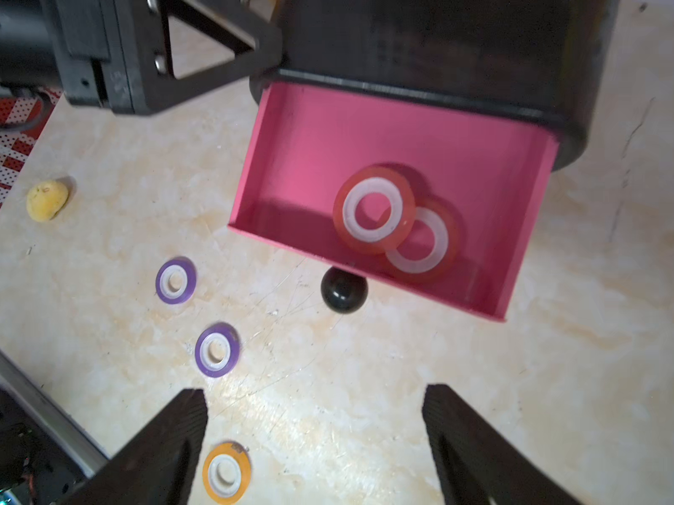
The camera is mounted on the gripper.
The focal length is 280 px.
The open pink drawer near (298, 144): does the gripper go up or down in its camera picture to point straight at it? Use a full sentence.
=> For pointing at the open pink drawer near (298, 144), the required shift in the wrist image is up.
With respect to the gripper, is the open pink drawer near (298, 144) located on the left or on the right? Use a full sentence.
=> In the photo, the open pink drawer near (298, 144) is found to the left of the gripper.
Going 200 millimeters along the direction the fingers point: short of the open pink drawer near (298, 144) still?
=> no
